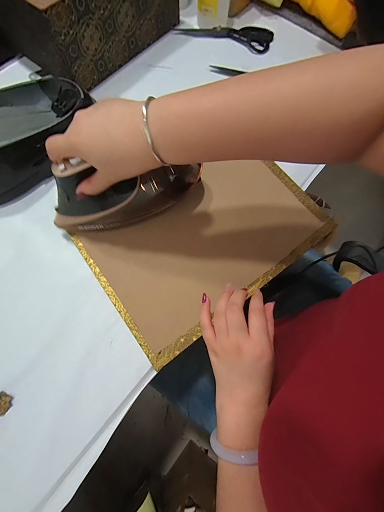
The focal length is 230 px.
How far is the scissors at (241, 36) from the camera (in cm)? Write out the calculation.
Opposite edges: (174, 28), (269, 47)
Real size across the line of sight ≈ 23.3 cm
Apparent size = sqrt((269 - 174)^2 + (47 - 28)^2) = 97 px
Depth = focal length * real size / apparent size = 230 * 23.3 / 97 = 55.2 cm
